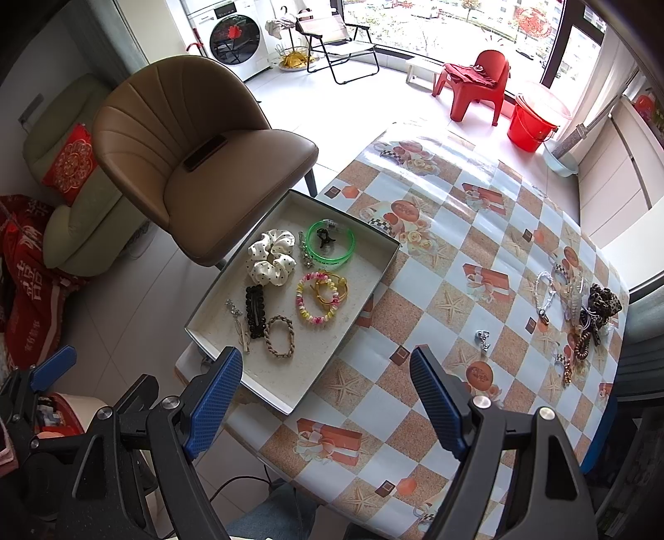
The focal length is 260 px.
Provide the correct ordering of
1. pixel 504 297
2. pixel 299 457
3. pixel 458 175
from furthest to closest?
pixel 458 175
pixel 504 297
pixel 299 457

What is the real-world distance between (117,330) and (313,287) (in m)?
1.295

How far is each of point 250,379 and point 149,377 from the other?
24.3 centimetres

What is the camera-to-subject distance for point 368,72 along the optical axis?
1.550 meters

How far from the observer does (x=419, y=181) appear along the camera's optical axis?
44.1cm

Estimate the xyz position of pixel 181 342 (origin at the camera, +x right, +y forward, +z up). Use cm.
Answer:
(-62.9, 97.3, -25.7)

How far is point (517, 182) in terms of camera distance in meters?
0.413

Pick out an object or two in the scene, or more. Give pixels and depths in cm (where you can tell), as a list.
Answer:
- green bangle (332,245)
- leopard scrunchie (604,305)
- black clip (254,307): 37.6 cm
- shallow white box (286,394): 34.0 cm
- polka-dot scrunchie (272,257)
- table (456,257): 38.6 cm

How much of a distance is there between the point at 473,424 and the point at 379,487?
0.320 meters

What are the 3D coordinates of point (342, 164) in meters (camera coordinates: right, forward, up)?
(0.089, 1.204, 0.609)

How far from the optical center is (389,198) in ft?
1.428

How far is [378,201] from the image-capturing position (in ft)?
1.428

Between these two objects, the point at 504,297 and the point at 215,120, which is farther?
the point at 215,120

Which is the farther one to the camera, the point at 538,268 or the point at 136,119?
the point at 136,119

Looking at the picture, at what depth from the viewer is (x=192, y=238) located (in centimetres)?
60.0

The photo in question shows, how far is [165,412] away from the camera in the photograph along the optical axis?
71mm

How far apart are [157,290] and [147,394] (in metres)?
1.197

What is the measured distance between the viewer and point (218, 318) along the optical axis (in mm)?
386
